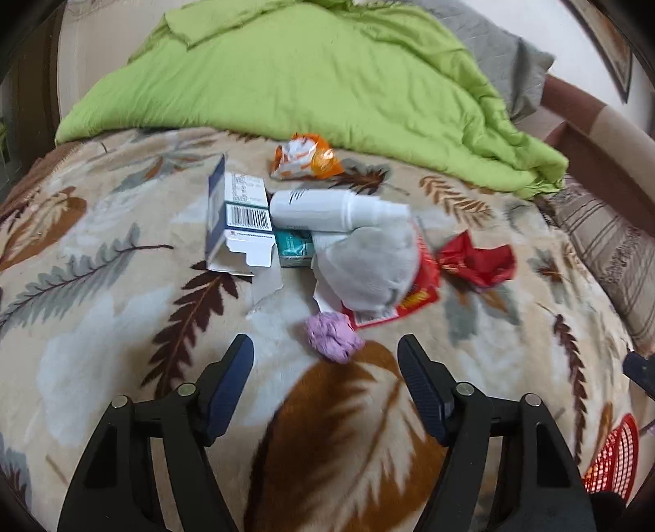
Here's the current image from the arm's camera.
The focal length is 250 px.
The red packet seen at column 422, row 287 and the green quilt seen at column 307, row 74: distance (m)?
0.421
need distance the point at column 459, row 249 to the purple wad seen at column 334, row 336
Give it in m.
0.166
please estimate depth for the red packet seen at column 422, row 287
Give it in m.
0.161
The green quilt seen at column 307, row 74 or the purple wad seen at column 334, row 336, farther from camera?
green quilt
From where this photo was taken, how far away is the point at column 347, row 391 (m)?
0.134
